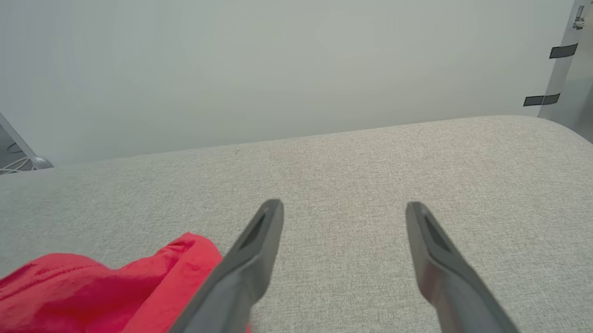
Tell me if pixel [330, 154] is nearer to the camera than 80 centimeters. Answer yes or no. yes
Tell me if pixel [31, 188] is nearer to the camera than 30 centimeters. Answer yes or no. no
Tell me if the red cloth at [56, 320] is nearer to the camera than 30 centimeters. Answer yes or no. yes
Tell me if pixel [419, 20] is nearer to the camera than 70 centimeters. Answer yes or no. yes
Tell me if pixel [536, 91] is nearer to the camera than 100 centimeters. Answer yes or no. yes
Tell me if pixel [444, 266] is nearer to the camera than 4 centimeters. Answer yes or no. no
